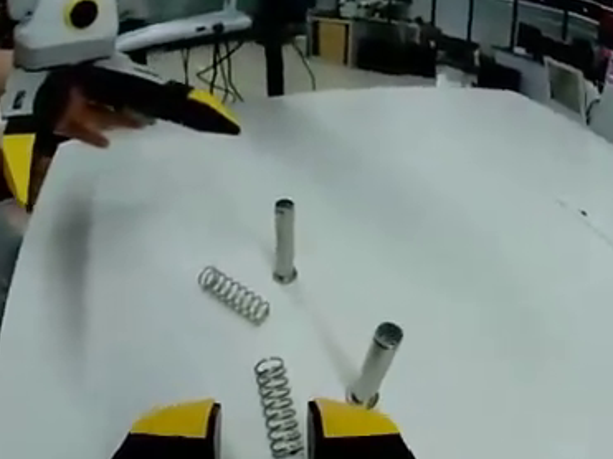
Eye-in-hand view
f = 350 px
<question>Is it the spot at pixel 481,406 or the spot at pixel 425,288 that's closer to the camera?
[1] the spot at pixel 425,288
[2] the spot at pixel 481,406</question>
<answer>[2]</answer>
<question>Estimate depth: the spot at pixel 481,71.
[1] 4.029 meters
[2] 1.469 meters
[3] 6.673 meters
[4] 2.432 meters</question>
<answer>[1]</answer>
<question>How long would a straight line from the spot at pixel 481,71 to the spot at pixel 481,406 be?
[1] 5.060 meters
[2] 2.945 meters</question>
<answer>[1]</answer>
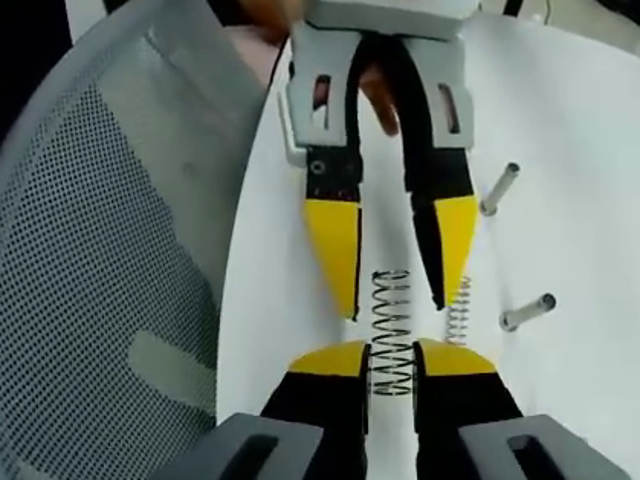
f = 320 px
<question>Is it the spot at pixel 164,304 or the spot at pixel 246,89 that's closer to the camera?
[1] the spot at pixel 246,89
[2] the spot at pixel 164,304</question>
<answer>[2]</answer>
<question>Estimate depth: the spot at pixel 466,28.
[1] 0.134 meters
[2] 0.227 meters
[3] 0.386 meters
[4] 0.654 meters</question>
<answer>[3]</answer>
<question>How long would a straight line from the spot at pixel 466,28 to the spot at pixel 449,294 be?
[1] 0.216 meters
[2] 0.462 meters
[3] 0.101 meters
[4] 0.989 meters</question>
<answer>[2]</answer>
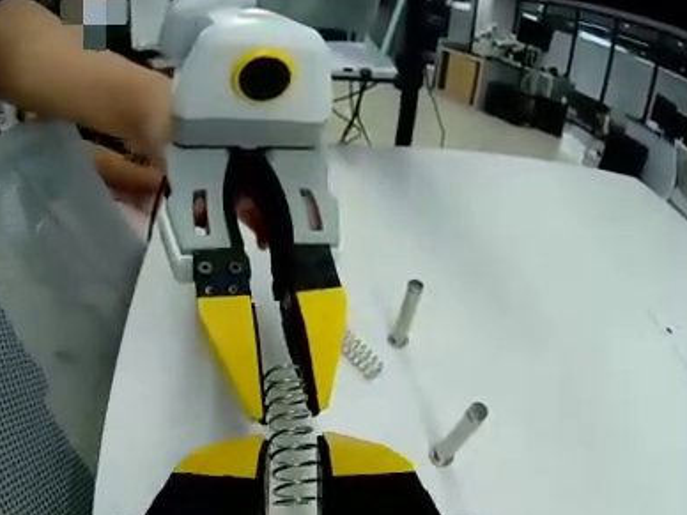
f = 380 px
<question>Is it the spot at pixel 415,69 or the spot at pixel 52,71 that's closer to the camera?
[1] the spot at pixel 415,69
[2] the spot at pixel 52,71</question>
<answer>[2]</answer>
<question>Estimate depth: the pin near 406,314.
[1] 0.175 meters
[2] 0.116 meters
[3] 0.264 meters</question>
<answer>[3]</answer>
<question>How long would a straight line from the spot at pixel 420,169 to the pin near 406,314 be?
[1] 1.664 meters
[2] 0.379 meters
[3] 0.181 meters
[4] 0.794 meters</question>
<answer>[2]</answer>
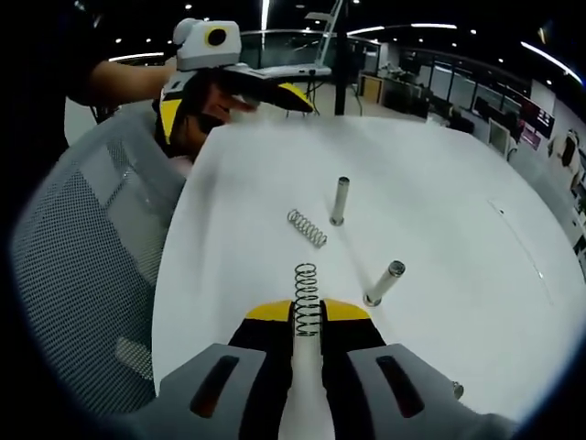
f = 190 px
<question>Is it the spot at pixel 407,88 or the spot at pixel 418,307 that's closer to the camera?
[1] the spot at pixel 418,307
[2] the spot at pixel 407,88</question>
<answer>[1]</answer>
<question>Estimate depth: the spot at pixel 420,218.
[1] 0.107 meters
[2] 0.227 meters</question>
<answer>[2]</answer>
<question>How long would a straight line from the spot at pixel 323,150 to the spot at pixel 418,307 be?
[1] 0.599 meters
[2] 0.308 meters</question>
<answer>[2]</answer>
